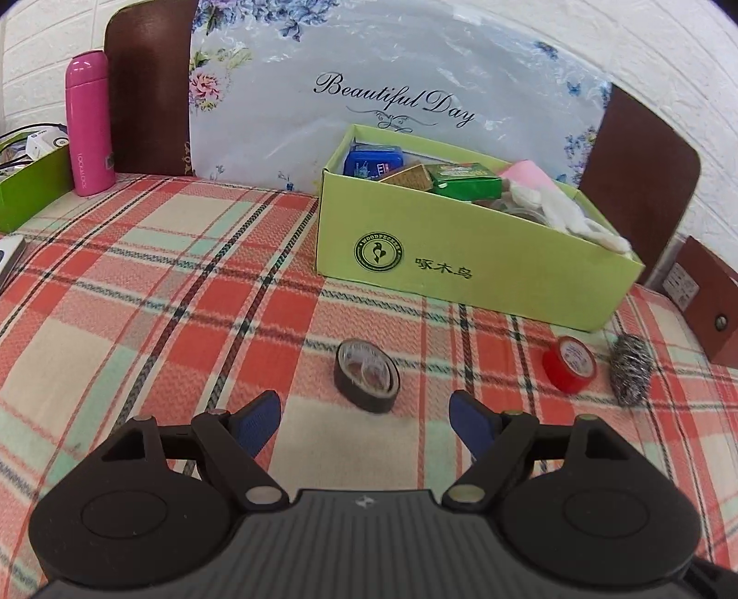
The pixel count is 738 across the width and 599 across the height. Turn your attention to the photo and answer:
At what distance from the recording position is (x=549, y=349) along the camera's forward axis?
247 mm

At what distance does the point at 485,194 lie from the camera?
0.905ft

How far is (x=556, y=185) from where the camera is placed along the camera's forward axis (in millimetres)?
304

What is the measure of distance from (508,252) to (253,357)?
191 mm

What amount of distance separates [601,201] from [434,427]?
0.373m

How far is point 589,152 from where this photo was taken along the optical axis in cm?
31.3

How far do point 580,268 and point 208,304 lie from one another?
0.936 feet

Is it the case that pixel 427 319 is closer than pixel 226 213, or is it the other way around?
pixel 427 319

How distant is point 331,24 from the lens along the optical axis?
0.259 metres

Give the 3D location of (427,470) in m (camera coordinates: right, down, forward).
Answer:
(0.034, 0.086, 0.171)

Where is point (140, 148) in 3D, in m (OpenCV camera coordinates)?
(-0.307, -0.225, 0.358)

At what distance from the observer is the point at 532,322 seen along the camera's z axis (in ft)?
0.916

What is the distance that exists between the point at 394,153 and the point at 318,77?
0.126 metres

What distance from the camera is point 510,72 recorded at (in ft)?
0.894

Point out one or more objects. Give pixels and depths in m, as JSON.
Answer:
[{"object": "black tape roll", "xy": [366, 379], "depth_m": 0.188}]

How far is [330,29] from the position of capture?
26.2cm

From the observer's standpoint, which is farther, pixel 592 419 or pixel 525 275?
pixel 525 275
